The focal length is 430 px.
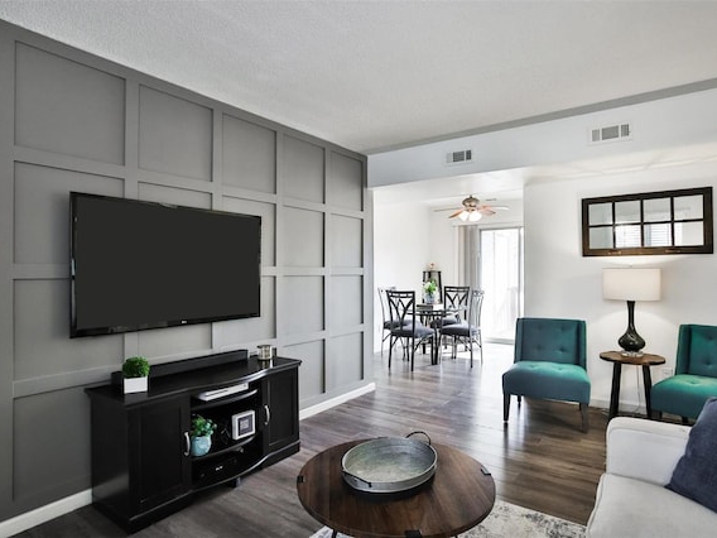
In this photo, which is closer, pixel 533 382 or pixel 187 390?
pixel 187 390

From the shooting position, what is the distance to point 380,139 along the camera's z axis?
441 centimetres

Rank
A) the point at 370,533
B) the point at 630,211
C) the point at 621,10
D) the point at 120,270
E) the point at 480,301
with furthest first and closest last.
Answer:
the point at 480,301 → the point at 630,211 → the point at 120,270 → the point at 621,10 → the point at 370,533

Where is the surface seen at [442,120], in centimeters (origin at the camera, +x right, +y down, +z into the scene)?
(77, -135, 387)

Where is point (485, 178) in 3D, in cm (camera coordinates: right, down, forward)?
(128, -91, 429)

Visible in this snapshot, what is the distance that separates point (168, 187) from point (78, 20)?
1.06 metres

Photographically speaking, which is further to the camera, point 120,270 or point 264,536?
point 120,270

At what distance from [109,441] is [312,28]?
2592mm

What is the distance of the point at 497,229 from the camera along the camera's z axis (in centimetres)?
838

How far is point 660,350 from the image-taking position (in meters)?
3.88

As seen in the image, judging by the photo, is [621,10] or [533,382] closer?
[621,10]

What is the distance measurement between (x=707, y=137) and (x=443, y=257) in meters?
5.92

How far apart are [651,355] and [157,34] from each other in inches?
176

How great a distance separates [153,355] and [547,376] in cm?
308

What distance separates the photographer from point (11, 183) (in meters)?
2.36

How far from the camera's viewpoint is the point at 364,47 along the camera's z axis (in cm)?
262

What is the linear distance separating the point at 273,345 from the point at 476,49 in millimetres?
2782

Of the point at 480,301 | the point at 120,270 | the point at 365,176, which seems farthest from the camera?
the point at 480,301

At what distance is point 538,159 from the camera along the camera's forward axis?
3.76 m

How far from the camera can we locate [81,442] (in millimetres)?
2595

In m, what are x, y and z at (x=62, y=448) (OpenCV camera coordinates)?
(-1.71, 1.04, 2.52)

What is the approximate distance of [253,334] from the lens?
12.0 feet

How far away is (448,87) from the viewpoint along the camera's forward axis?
318 cm
